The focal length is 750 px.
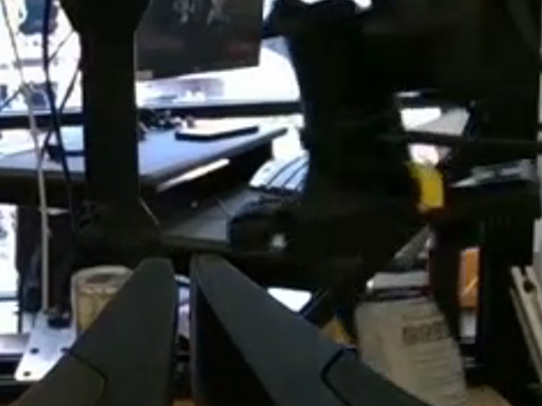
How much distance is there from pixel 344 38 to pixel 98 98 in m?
0.27

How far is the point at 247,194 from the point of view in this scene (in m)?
1.24

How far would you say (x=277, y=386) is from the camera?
0.07 meters

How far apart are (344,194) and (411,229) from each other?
4.1cm

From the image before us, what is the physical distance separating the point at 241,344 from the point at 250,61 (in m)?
1.40

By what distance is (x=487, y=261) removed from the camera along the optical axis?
0.72 meters

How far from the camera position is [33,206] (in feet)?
3.49

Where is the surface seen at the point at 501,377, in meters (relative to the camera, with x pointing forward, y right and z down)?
(0.737, 0.199, 0.154)

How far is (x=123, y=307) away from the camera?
86mm

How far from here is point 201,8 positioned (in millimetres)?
1239

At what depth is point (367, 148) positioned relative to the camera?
0.44m

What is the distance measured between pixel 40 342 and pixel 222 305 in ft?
2.30

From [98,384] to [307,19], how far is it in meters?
0.40

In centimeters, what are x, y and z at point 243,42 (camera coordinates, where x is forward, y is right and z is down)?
(141.4, -5.5, -30.1)

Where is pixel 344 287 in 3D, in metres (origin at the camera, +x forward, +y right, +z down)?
(0.468, 0.041, 0.049)

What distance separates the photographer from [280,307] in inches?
3.49

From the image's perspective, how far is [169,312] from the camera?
85 millimetres
